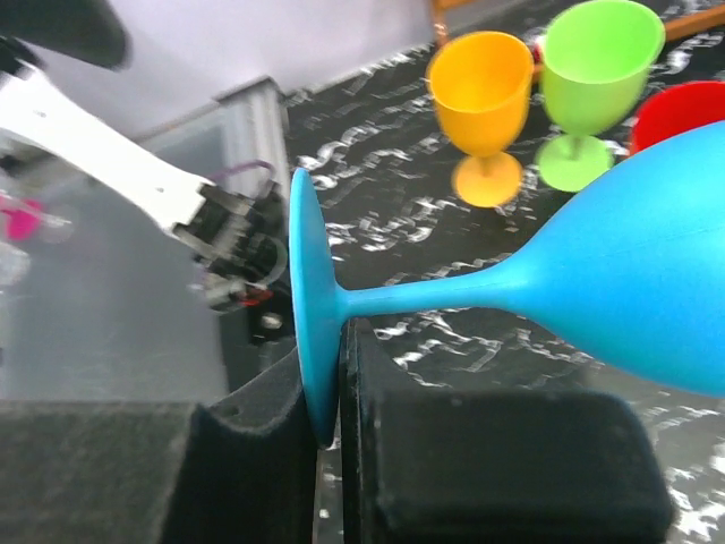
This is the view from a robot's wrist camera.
[request] Camera distance of the point at (385, 200)?
[reply] 543 millimetres
[request] Would you say the point at (347, 186) or the point at (632, 385) is farther from the camera?
[reply] The point at (347, 186)
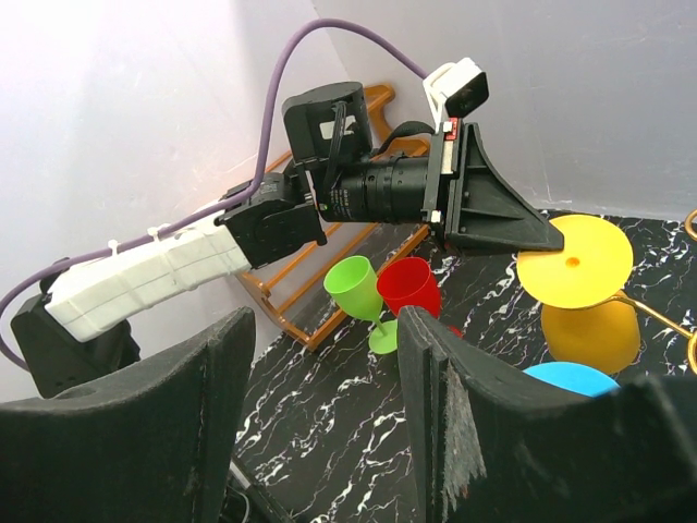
[request] Camera distance of the point at (180, 366)?
[reply] 90 millimetres
[request] Would you say the point at (190, 313) or the point at (71, 259) is farther from the camera?
[reply] The point at (190, 313)
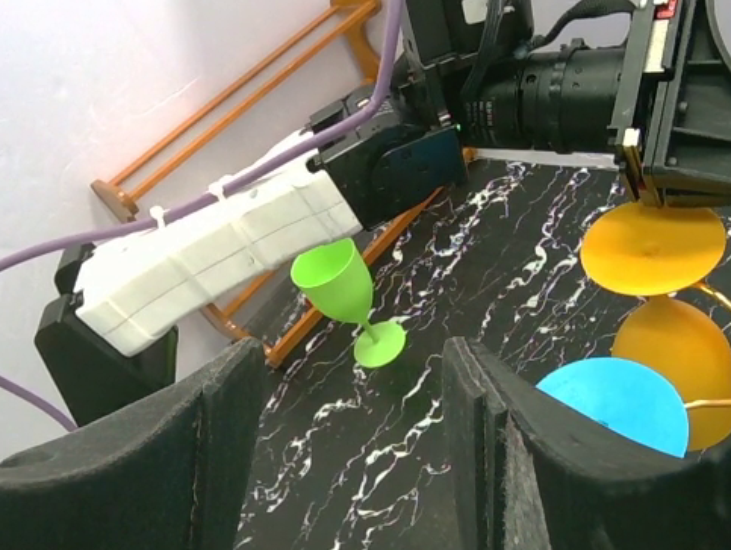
[request] Camera distance of the point at (513, 368)?
[reply] 679 millimetres
[request] Would you say the point at (401, 335) or the point at (197, 481) is farther from the camera?
[reply] The point at (401, 335)
